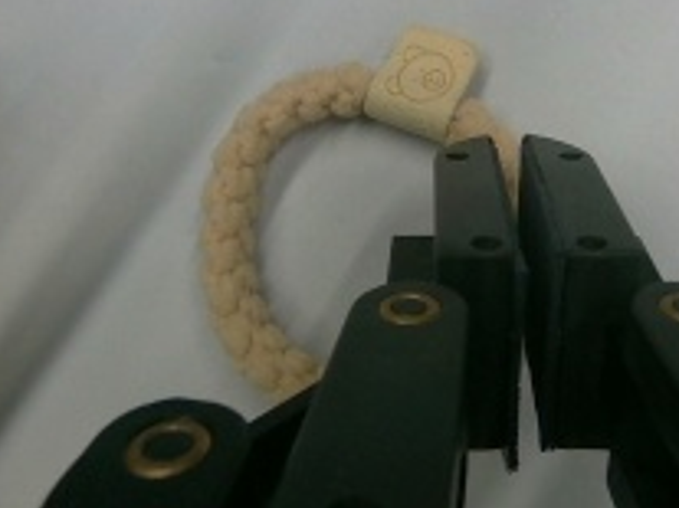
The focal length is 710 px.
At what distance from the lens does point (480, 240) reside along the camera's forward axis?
0.260 feet

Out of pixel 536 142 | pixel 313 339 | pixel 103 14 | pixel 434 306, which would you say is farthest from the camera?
pixel 103 14

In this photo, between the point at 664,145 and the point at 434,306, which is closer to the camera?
the point at 434,306

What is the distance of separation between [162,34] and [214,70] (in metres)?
0.013

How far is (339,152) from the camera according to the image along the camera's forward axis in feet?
0.399

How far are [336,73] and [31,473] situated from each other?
0.081 metres

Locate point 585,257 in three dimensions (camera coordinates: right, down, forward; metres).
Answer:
(0.026, 0.000, 0.073)

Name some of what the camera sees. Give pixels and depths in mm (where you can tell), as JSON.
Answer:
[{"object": "cream braided hair tie", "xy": [241, 224]}, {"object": "small bear-face tag", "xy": [418, 80], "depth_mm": 114}]

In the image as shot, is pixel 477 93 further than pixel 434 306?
Yes

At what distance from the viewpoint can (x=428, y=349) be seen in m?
0.066

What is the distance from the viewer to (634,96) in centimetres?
11.1

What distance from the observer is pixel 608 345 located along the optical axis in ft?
0.249

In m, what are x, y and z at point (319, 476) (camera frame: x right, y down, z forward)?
(-0.001, 0.016, 0.054)

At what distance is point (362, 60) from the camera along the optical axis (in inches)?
4.86

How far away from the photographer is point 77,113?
0.135 m

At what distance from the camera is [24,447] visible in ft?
0.413

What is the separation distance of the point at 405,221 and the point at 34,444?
7.0 centimetres

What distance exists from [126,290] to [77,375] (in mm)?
16
